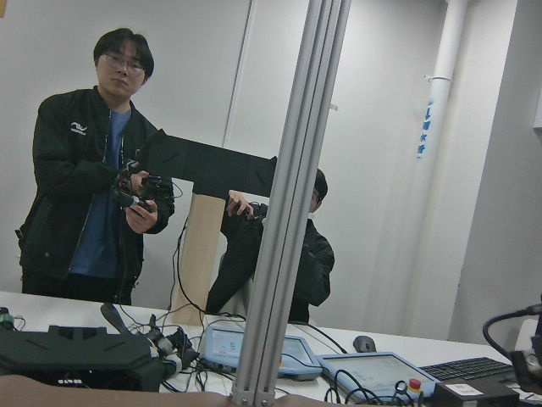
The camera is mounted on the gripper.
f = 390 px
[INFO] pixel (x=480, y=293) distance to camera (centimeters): 236
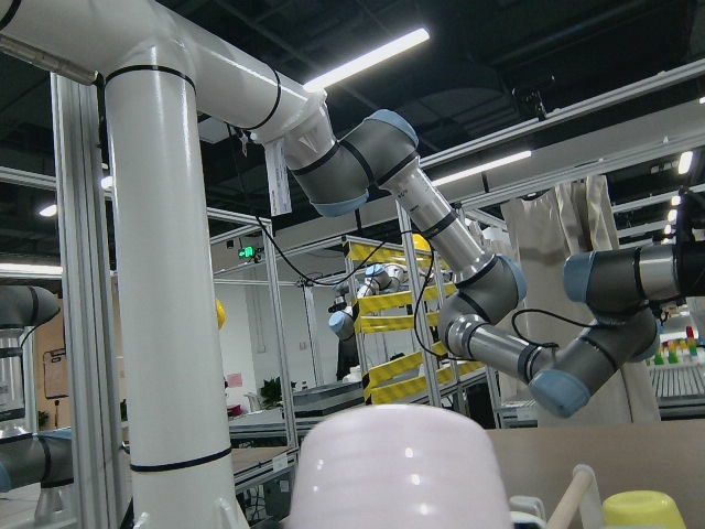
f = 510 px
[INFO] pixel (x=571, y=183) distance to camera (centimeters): 205
